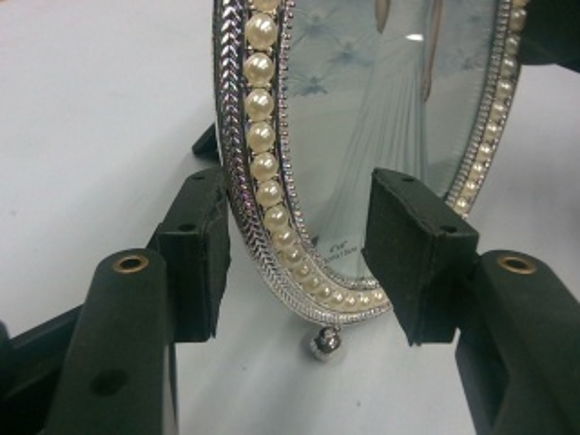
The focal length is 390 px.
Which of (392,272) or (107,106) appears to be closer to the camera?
(392,272)

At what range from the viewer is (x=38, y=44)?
25.5cm

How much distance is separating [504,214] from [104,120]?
0.784 feet

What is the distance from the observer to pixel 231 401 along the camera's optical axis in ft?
0.445

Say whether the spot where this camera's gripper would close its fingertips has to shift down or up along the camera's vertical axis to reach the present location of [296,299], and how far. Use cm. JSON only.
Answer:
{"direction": "down", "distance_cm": 3.0}

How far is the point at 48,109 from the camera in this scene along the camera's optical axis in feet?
0.702

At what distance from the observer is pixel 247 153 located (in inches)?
3.62

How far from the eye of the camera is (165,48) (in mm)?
285

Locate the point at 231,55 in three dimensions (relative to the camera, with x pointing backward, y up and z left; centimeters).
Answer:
(-8.4, 3.5, 1.3)

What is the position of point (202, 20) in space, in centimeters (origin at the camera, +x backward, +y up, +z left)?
(-32.9, 16.6, 7.4)

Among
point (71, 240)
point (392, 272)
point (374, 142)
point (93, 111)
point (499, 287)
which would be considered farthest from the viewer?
point (93, 111)

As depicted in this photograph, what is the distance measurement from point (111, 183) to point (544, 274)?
17.8cm

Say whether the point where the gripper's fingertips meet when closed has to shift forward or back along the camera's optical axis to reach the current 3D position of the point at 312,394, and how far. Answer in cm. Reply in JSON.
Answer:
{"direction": "forward", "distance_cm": 3.6}

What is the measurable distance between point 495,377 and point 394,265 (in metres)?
0.032

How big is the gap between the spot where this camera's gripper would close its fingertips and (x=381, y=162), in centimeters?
5.0

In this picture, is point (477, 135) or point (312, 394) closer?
point (312, 394)

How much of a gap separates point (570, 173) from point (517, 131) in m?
0.049

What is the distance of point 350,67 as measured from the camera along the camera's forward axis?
116 millimetres

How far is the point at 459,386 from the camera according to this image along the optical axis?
0.158m

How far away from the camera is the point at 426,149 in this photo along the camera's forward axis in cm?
16.5

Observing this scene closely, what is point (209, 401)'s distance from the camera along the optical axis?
0.134m

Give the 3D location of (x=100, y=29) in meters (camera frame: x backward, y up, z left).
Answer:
(-0.285, 0.139, 0.141)

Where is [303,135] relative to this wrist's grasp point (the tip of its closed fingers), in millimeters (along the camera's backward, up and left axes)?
(0, 18, -3)

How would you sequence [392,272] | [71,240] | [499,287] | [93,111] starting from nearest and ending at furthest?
[499,287]
[392,272]
[71,240]
[93,111]

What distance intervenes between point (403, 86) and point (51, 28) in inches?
10.36

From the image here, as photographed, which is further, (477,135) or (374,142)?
(477,135)

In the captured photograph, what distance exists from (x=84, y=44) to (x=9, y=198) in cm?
14.9
